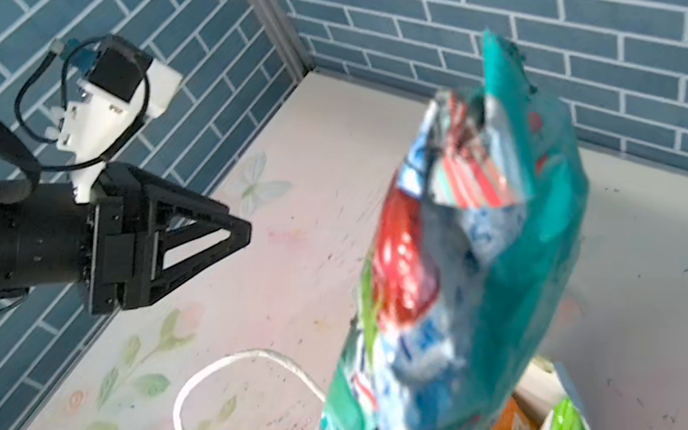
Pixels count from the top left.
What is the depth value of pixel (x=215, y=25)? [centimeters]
Approximately 84.8 cm

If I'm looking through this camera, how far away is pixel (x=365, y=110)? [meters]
Approximately 0.871 m

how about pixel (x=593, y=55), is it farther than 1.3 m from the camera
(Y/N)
N

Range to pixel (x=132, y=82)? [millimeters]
Approximately 333 mm

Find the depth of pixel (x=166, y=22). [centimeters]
Approximately 78.9 cm

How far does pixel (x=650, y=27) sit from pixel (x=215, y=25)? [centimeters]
Approximately 60.1 cm

